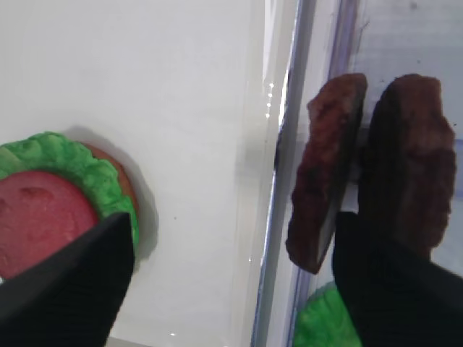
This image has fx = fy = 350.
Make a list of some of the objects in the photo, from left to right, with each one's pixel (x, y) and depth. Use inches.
green lettuce leaf: [53, 152]; 8.9 in
brown bun: [127, 189]; 8.9 in
white tray: [186, 95]; 8.7 in
green lettuce leaf: [325, 321]; 8.7 in
white tray: [383, 40]; 7.7 in

